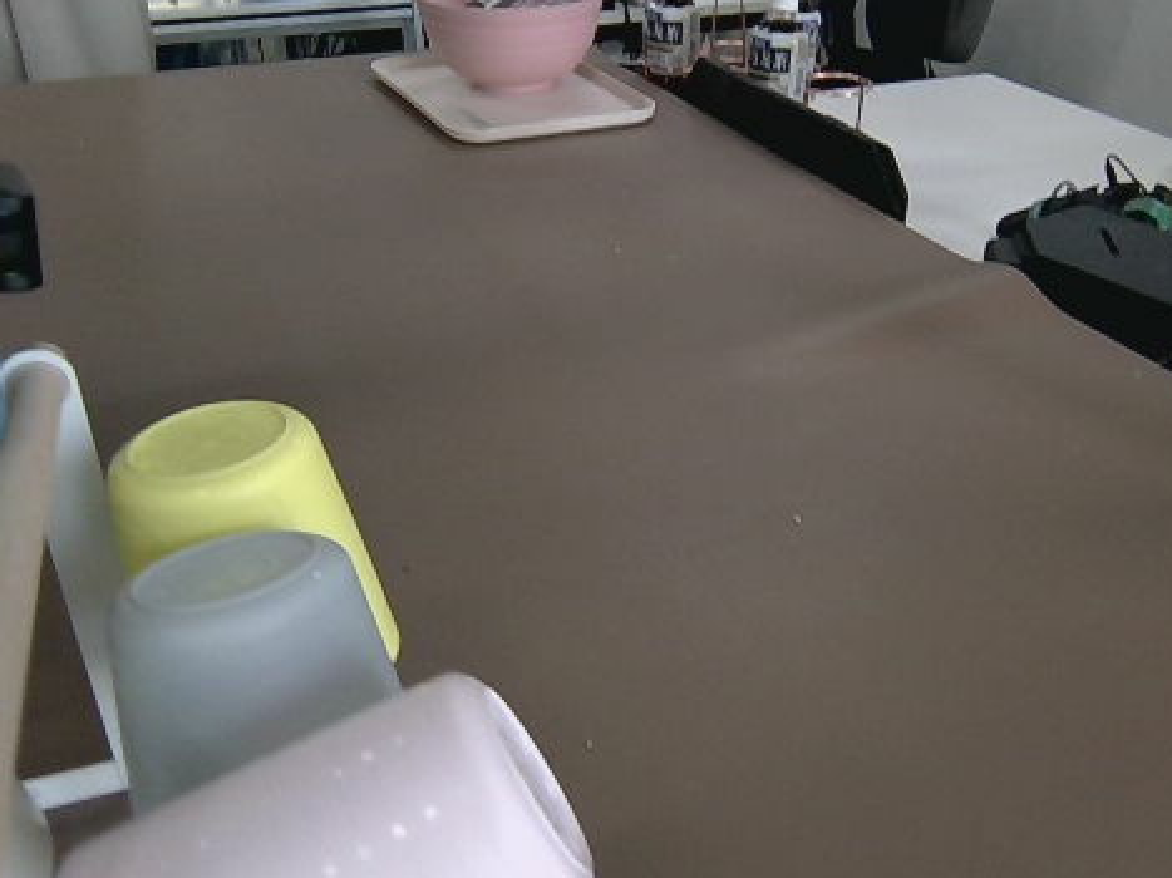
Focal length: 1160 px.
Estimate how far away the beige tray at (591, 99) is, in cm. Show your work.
Physical span ≈ 26.2 cm
Edges: (400, 94), (653, 110)
Span in pixels = √((653 − 400)² + (110 − 94)²) = 254 px
Distance = focal length × physical span ÷ span in pixels = 1160 × 26.2 ÷ 254 = 119.7 cm
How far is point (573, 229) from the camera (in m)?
0.91
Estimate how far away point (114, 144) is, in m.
1.06
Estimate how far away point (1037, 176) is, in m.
1.37
